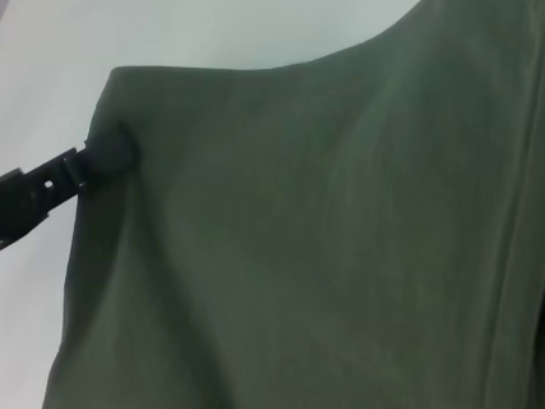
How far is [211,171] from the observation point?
374 mm

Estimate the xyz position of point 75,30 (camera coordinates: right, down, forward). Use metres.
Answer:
(-0.157, -0.140, 0.621)

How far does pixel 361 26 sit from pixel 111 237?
16.7 cm

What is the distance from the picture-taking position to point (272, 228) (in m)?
0.320

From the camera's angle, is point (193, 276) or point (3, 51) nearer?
point (193, 276)

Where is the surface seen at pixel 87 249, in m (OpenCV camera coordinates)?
(-0.097, 0.024, 0.410)

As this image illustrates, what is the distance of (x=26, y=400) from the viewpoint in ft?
1.437

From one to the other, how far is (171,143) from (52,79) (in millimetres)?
248

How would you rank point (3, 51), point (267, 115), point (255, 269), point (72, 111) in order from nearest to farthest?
point (255, 269) → point (267, 115) → point (72, 111) → point (3, 51)

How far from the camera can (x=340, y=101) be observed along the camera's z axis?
32.7cm

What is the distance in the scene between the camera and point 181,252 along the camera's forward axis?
35.9 centimetres

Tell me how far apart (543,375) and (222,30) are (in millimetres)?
289

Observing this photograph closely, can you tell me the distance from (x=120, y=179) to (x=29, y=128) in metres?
0.223

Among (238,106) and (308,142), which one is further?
(238,106)

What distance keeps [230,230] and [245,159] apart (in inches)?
1.47

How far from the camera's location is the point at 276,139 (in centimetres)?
34.6

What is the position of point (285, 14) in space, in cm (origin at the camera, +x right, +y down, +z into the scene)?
(0.7, -9.9, 39.8)

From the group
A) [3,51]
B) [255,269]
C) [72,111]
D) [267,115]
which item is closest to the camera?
[255,269]

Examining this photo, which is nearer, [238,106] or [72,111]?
[238,106]

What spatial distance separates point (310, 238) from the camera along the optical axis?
298 millimetres

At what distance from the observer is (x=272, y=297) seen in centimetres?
29.9

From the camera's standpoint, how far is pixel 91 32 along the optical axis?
0.596 m

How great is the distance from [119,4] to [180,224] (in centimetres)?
26.9
